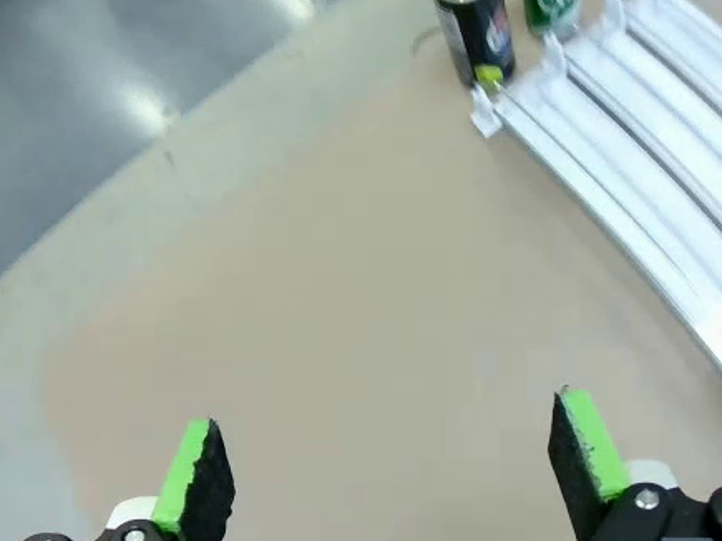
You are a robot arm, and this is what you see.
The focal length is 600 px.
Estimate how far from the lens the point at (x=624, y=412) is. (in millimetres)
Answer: approx. 382 mm
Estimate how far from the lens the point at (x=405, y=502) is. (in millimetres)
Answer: approx. 409 mm
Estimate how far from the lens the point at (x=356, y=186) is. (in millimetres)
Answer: approx. 497 mm
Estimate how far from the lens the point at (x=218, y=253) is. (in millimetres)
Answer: approx. 518 mm
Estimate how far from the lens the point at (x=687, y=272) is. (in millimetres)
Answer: approx. 389 mm
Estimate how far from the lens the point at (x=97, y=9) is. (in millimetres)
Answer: approx. 2224 mm
